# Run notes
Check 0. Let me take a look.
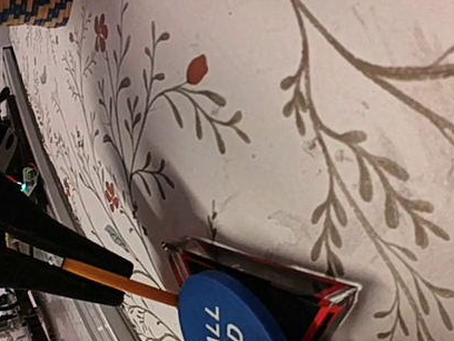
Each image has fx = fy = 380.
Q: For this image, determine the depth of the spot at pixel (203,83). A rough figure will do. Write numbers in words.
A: One hundred five millimetres
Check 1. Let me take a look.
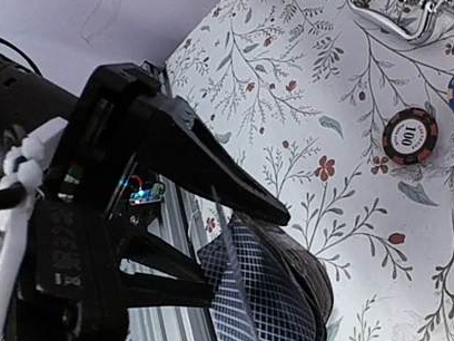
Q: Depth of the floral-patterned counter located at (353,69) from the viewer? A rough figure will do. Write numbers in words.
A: Two hundred ninety-three millimetres
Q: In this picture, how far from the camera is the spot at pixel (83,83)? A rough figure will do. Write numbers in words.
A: Six hundred fifty-one millimetres
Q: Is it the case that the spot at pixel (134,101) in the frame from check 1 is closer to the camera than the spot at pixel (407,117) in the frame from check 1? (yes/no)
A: Yes
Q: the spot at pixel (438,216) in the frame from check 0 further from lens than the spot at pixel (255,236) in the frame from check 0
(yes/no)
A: No
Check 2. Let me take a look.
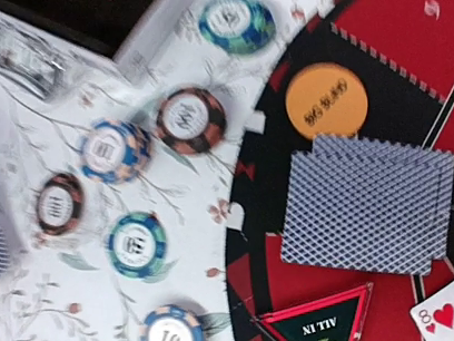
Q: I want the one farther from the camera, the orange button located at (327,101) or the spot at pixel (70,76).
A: The spot at pixel (70,76)
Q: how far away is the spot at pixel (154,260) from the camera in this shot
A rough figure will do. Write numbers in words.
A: Two hundred nineteen millimetres
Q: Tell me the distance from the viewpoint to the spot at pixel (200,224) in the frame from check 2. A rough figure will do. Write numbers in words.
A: Two hundred twenty-two millimetres
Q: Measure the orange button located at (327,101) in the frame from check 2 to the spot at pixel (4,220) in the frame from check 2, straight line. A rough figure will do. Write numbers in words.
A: Two hundred forty-three millimetres
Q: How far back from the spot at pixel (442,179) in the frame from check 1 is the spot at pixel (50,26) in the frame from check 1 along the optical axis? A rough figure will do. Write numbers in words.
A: Three hundred thirty-eight millimetres
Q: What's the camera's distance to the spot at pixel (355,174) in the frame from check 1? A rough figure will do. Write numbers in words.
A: Two hundred fifty-nine millimetres
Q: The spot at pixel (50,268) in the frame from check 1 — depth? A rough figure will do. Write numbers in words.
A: Seventy-six millimetres
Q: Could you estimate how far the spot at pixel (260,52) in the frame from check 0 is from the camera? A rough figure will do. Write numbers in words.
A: Eighty-six millimetres
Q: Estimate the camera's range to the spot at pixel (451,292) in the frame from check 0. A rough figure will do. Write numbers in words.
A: Fifty-seven millimetres
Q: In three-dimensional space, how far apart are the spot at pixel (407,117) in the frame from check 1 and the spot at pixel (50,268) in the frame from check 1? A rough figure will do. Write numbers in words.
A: Two hundred thirty-four millimetres
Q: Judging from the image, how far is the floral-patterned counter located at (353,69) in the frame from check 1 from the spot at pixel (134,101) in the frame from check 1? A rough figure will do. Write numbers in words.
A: Two hundred twenty millimetres
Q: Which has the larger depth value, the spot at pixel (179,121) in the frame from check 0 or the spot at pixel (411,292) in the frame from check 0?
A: The spot at pixel (179,121) in the frame from check 0
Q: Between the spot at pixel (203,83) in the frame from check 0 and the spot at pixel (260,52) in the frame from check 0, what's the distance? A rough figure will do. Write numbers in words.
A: Twenty-five millimetres
